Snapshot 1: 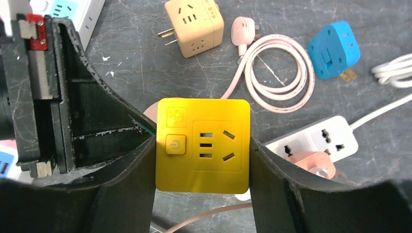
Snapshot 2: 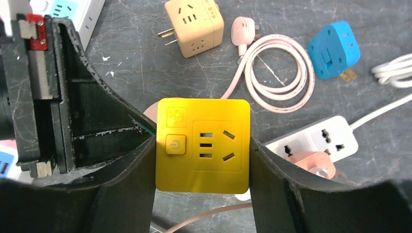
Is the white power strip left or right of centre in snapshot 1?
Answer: right
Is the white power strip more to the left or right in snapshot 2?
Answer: right
